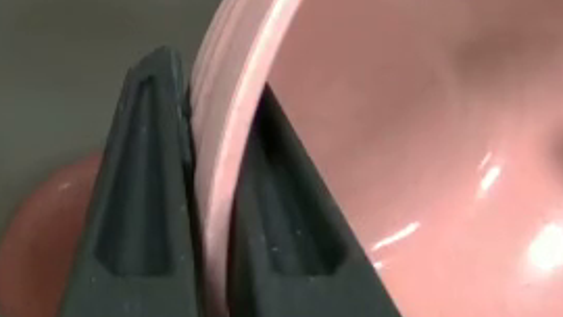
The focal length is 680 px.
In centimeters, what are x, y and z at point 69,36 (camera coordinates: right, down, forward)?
(-18.7, -10.8, 58.4)

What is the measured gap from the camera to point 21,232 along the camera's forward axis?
0.390m

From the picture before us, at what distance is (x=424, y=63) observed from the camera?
0.177m

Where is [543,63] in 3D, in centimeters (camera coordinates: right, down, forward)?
(6.4, -2.4, 18.6)

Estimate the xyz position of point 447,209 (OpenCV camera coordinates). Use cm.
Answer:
(4.2, 1.3, 19.0)

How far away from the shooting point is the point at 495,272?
0.189 metres

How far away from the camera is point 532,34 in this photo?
18.2cm

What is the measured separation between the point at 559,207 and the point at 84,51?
0.454 meters

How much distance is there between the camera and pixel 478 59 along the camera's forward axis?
183 millimetres

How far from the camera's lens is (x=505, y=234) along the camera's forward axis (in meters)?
0.191

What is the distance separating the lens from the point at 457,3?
0.172m

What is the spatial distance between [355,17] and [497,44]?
0.044 meters

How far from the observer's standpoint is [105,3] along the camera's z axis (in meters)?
0.628

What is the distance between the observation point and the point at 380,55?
0.552ft
